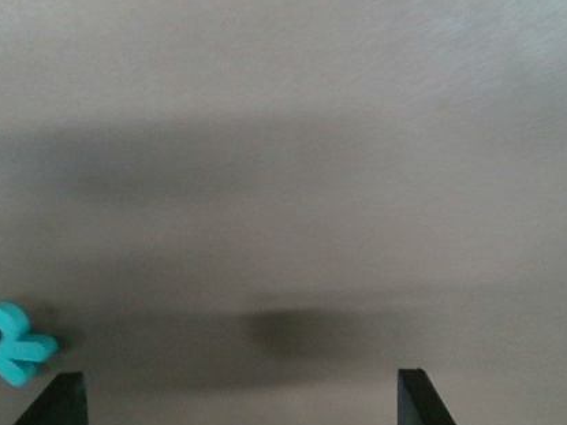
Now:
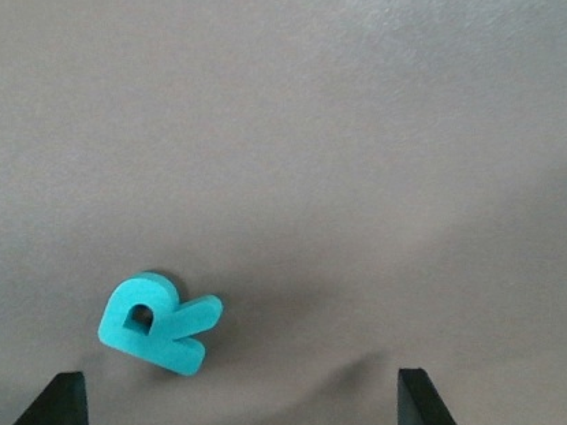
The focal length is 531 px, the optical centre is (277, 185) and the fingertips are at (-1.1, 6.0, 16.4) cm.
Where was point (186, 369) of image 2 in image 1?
[14, 381]
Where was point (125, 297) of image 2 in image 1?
out of view
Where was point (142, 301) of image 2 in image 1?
out of view
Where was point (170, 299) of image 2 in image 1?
[16, 329]
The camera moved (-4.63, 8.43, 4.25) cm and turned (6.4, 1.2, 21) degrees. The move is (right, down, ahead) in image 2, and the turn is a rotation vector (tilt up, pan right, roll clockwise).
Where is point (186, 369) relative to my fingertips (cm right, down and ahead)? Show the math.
Match in image 1: (14, 381)
Lens distortion: small
Corrected for the turn = (14, 381) rotated by (-6.4, -1.2, -21) degrees = (89, 544)
Parallax in y = 544 - 369 = 175 px
Pixels from centre = 544 - 185 = 359 px
Depth = (focal length * move down - pixels from centre * move ahead) / parallax = (531 * 8.43 - 359 * 4.25) / 175 = (4476.33 - 1525.75) / 175 = 2950.58 / 175 = 16.9 cm
Right of the camera = (x - centre x) * depth / focal length = (186 - 277) * 16.9 / 531 = -2.9 cm
Down from the camera = (y - centre y) * depth / focal length = (369 - 185) * 16.9 / 531 = 5.9 cm
Offset = (right, down, depth) - fingertips = (-2.9, 5.9, 16.9) - (-1.1, 6.0, 16.4) = (-1.8, -0.1, 0.5) cm
If I closed now, would that point be between the fingertips? maybe
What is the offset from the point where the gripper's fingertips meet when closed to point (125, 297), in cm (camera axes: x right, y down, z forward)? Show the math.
Match in image 1: out of view, so can't triangulate
Estimated depth: about 16.3 cm
Right of the camera = (x - centre x) * depth / focal length = (125 - 277) * 16.3 / 531 = -4.7 cm
Down from the camera = (y - centre y) * depth / focal length = (297 - 185) * 16.3 / 531 = 3.4 cm
Offset = (right, down, depth) - fingertips = (-4.7, 3.4, 16.3) - (-1.1, 6.0, 16.4) = (-3.6, -2.6, -0.1) cm
If I closed now, would that point be between the fingertips? no
